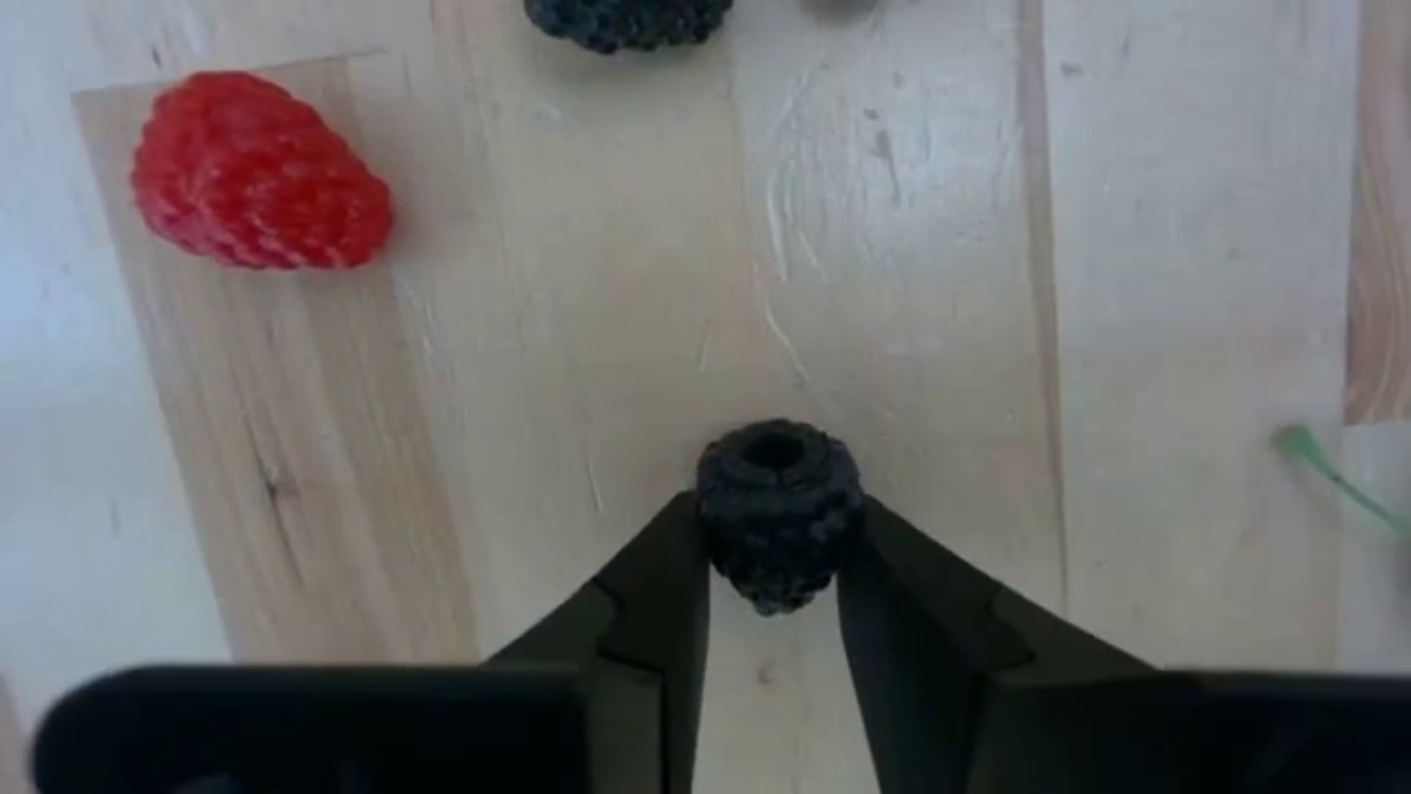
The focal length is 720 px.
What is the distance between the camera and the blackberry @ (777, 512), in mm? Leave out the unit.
85
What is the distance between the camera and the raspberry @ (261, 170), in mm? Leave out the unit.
80
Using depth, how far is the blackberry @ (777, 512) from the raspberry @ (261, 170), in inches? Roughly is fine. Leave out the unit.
3
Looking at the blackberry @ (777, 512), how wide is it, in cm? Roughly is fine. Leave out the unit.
2
